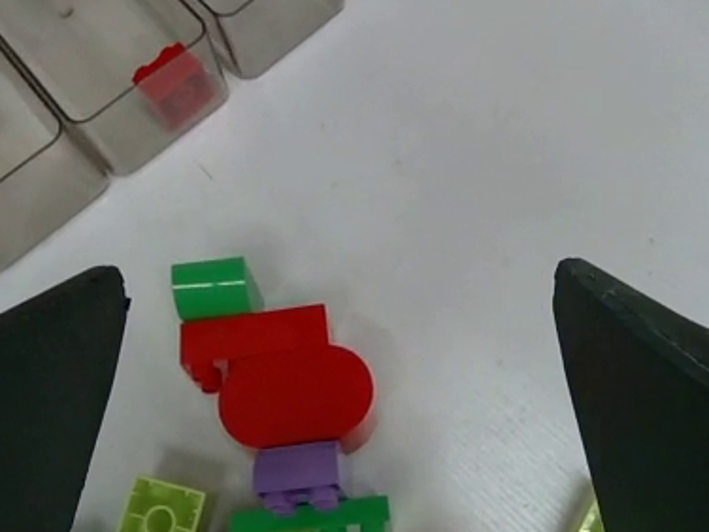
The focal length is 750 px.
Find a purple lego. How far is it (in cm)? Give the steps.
Location: (298, 474)
Edge pixels: (253, 483), (339, 474)
Size in the image = sqrt((339 - 253)^2 + (483 - 474)^2) = 86 px
Physical size: about 3.1 cm
Depth = focal length * physical size / size in the image = 750 * 3.1 / 86 = 27.0 cm
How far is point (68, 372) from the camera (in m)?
0.12
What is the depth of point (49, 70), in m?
0.41
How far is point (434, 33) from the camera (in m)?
0.41
